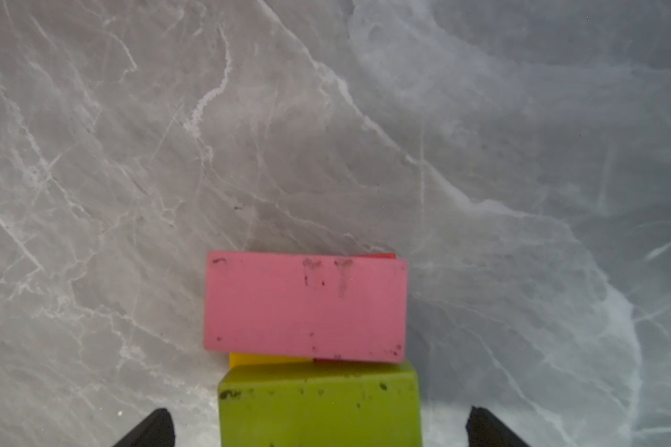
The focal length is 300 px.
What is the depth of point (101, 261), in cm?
12.4
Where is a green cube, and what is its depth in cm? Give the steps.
Position in the image: (316, 422)
Edges: (220, 426), (419, 418)
Size in pixels = sqrt((419 - 220)^2 + (426 - 418)^2) = 199 px
Actual size ≈ 5.8 cm
Depth = focal length * actual size / size in pixels = 300 * 5.8 / 199 = 8.7 cm
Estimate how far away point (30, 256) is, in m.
0.126
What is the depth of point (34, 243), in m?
0.126
